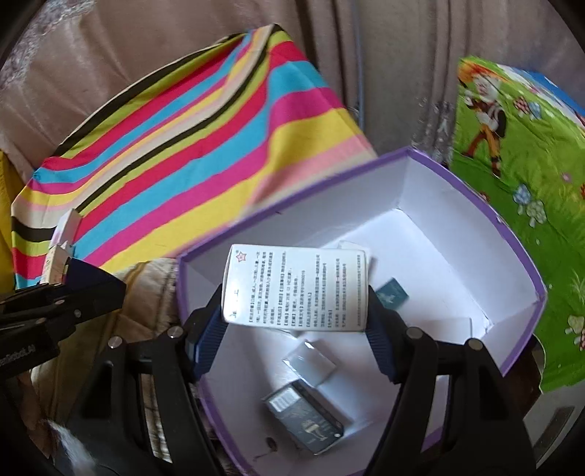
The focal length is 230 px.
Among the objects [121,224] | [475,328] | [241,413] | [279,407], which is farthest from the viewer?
[121,224]

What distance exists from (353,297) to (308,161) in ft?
0.58

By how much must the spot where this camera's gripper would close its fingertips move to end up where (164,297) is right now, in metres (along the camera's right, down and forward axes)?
(-0.119, 0.025, 0.041)

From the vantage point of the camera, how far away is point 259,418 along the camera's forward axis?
6.41 inches

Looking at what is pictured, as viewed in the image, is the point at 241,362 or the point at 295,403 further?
the point at 241,362

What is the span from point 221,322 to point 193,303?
118 millimetres

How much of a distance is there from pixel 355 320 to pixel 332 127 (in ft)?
0.74

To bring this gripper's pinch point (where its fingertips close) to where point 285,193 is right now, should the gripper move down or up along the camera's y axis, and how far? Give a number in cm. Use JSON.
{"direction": "up", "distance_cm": 7.1}

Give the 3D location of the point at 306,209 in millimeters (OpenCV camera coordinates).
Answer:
(11, -20, 241)

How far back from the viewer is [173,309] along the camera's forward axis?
168mm

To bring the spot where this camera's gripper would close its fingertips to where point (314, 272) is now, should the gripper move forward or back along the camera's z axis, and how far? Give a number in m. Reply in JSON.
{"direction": "back", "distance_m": 0.029}

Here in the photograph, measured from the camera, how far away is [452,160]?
43.4 centimetres

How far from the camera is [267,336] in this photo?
24.7 cm

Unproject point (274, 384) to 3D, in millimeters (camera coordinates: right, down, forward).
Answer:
(-24, 179, 213)

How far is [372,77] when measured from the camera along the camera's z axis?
0.60 meters

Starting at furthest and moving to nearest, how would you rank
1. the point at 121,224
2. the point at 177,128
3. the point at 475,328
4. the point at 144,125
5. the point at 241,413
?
the point at 144,125 → the point at 177,128 → the point at 121,224 → the point at 475,328 → the point at 241,413

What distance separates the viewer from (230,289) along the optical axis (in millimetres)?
97

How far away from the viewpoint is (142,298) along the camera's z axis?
15.4 cm

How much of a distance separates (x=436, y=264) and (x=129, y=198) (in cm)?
48.3

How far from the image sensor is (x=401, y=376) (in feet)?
0.19

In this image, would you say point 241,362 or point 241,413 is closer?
point 241,413

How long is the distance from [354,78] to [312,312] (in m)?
0.69

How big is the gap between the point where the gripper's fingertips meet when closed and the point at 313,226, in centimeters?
14.5

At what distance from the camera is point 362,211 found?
294 millimetres

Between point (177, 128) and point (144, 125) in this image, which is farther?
point (144, 125)

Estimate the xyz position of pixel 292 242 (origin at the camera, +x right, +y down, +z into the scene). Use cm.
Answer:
(-0.4, 1.7, 27.1)

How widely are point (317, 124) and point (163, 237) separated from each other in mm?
225
